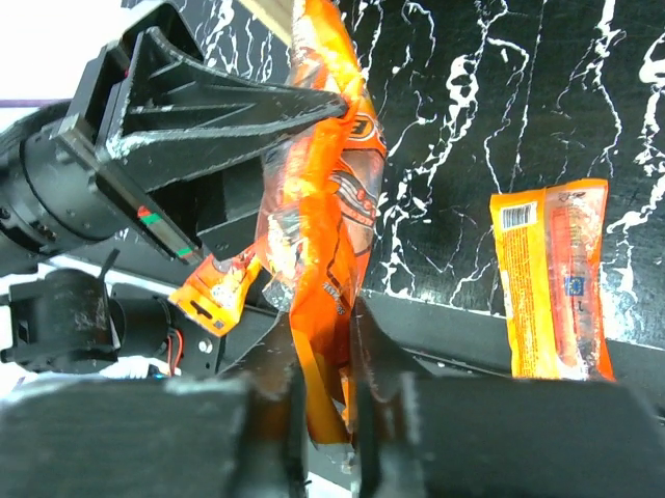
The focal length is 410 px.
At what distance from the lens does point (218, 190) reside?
0.184m

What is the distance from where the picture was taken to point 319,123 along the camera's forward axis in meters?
0.143

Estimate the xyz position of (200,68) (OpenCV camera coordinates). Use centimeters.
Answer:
(-5.9, -8.0, 17.5)

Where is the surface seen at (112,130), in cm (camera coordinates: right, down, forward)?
(-7.9, -4.3, 14.2)

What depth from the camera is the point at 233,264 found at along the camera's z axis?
38.5 cm

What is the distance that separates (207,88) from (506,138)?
0.739 feet

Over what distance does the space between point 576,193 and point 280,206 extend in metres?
0.220

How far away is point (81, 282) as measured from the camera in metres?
0.360

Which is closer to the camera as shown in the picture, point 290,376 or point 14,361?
point 290,376

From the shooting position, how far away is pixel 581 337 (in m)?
0.242

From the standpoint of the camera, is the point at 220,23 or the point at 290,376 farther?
the point at 220,23

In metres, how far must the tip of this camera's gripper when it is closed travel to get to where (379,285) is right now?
0.195

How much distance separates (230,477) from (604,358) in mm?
276

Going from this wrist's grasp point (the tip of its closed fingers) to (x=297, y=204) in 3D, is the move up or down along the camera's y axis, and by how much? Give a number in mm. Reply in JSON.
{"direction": "up", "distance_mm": 34}

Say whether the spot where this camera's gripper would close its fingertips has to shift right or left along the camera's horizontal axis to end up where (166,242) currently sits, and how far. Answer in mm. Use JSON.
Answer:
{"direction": "left", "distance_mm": 71}

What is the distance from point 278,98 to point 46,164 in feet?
0.339

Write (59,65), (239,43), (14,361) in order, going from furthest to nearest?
1. (59,65)
2. (239,43)
3. (14,361)

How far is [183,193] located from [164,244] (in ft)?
0.078

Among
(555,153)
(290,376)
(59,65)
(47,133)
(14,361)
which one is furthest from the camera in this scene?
(59,65)

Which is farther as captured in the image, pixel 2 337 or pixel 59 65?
pixel 59 65

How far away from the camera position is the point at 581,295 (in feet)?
0.809

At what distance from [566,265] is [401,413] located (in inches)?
9.88

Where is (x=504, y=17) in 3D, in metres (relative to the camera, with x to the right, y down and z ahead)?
(0.132, -0.186, 0.316)

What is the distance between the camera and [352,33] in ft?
1.267

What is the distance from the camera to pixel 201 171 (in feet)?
0.492

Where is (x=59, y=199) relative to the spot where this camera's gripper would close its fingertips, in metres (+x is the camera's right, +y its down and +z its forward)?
(-0.117, -0.043, 0.024)

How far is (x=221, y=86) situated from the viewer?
0.172 metres
